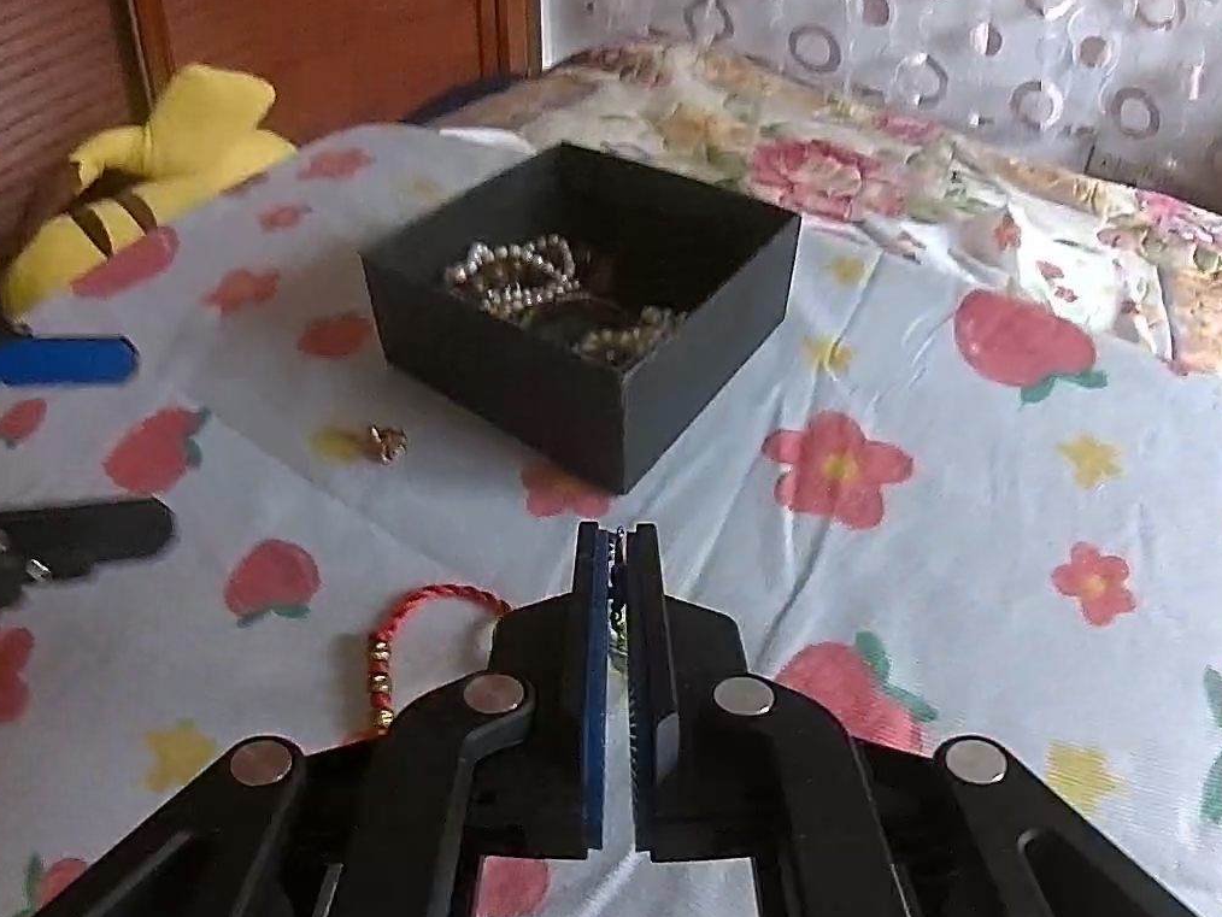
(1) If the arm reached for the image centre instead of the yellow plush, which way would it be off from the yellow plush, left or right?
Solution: right
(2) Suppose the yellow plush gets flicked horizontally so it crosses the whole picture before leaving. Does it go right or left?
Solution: right
